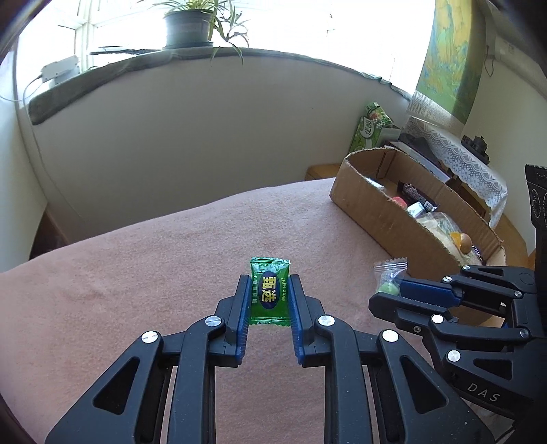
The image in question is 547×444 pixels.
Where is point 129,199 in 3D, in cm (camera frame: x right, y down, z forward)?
(-41.8, -8.4, 52.6)

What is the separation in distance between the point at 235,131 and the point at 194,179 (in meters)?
0.190

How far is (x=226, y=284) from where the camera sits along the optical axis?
0.173m

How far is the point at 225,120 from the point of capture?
1.712ft

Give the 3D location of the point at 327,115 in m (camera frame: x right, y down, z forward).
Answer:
(0.213, -0.408, 0.671)

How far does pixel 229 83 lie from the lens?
1.478 ft

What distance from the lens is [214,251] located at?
7.63 inches

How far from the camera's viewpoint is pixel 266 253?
7.86 inches

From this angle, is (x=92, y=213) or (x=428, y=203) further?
(x=92, y=213)

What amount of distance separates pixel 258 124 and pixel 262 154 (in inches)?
4.46

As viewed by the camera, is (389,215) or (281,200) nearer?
(389,215)

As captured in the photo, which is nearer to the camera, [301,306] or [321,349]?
[321,349]

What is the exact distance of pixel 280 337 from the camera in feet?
0.481

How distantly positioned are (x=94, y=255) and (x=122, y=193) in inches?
17.14

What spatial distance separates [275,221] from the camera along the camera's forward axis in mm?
229

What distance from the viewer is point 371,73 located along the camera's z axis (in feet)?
1.977

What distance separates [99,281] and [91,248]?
0.159ft

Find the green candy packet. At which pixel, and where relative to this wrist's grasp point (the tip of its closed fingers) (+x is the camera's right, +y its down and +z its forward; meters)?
[268,294], offset (0.000, 0.003, -0.018)
